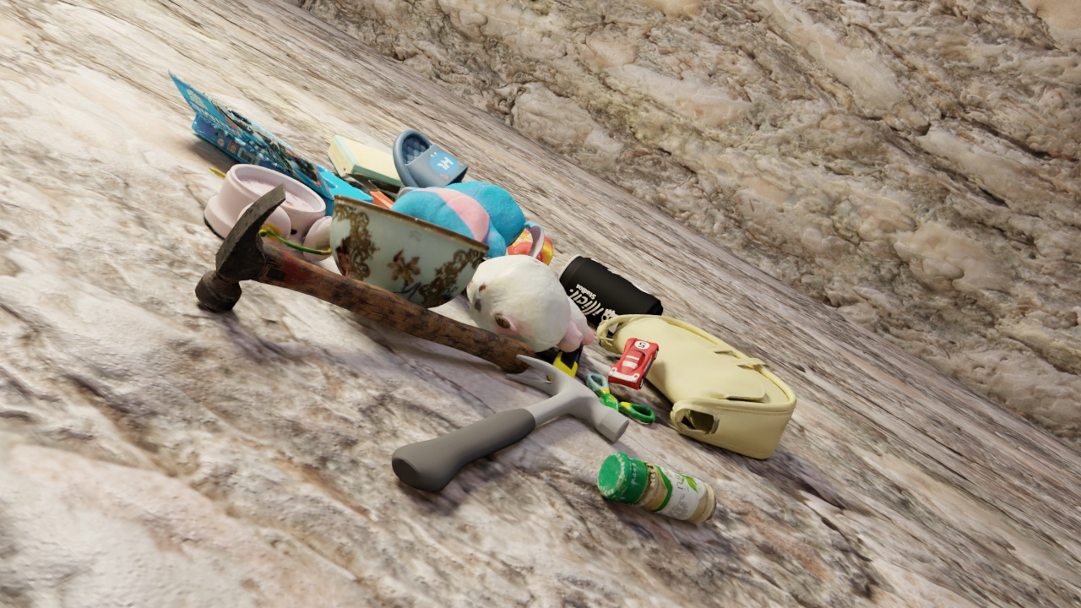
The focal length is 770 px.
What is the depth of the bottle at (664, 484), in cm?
67.7
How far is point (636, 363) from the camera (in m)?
0.899
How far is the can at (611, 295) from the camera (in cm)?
111.4
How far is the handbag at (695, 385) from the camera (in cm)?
97.9
